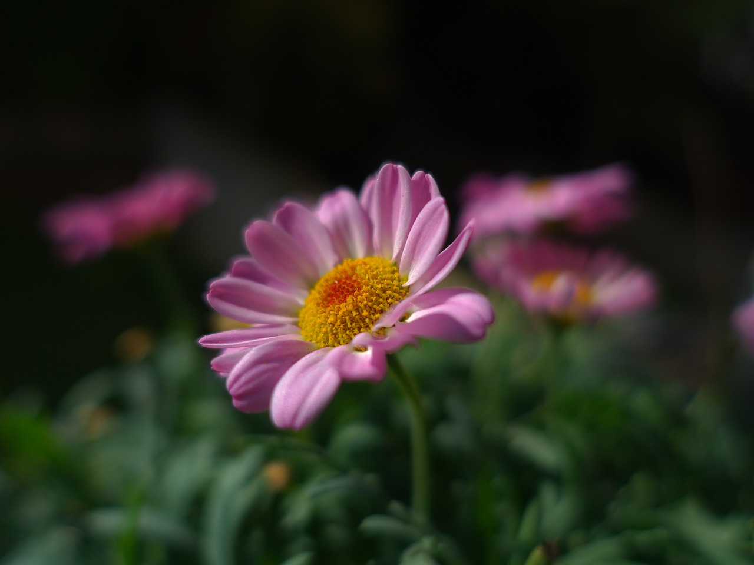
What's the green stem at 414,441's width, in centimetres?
0.2 cm.

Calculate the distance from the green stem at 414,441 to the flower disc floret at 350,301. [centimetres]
2.5 cm.

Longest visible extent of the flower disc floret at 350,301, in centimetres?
1.6 cm.

